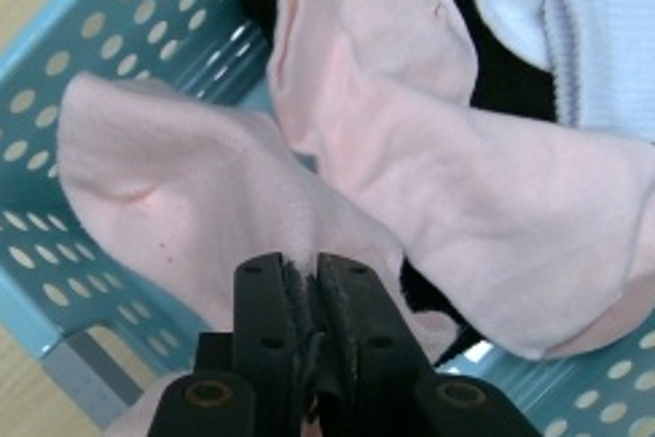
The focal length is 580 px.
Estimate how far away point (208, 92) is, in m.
0.233
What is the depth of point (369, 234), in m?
0.141
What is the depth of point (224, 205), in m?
0.137
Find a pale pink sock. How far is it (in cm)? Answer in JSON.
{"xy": [524, 205], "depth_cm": 18.0}
